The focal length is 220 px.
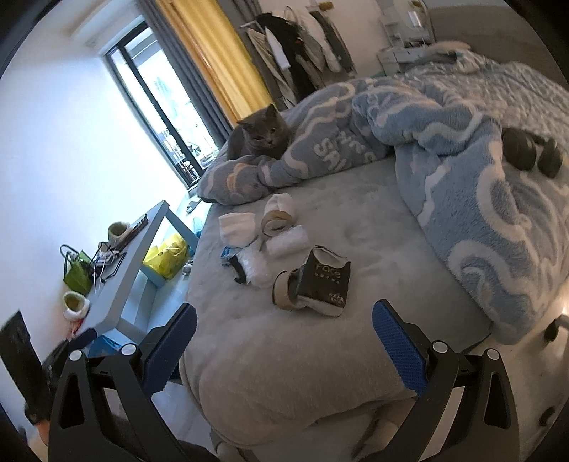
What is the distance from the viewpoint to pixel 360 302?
22.2 cm

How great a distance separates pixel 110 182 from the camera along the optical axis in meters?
1.20

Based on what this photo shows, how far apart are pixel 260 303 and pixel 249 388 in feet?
0.37

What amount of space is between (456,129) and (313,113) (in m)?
0.35

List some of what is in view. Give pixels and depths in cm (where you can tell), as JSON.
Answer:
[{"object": "white crumpled wad", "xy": [288, 240], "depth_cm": 30.6}, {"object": "torn dark tissue pack", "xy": [324, 274], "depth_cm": 22.8}, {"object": "blue patterned duvet", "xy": [480, 185]}, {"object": "yellow bag", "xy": [167, 256], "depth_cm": 127.9}, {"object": "green bag", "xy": [76, 275]}, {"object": "grey bed", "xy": [320, 373], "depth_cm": 19.6}]

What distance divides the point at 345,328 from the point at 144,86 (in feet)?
8.92

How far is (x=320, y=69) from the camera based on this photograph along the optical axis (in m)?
1.59

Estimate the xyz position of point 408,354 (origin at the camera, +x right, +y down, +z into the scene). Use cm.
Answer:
(4.9, 4.5, 6.8)

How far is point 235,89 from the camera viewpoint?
61.90 inches

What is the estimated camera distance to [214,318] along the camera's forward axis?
290 millimetres

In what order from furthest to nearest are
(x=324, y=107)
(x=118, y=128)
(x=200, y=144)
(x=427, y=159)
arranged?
(x=200, y=144) → (x=118, y=128) → (x=324, y=107) → (x=427, y=159)

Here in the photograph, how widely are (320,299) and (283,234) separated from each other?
0.427 feet

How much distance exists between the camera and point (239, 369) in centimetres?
22.4

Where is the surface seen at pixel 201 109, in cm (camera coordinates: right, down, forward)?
(-76.1, -120.4, 165.8)

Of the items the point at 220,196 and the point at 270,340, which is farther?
the point at 220,196

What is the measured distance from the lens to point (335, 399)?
19.4 cm

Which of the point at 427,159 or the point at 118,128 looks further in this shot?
the point at 118,128

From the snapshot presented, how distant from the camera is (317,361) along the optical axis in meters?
0.20
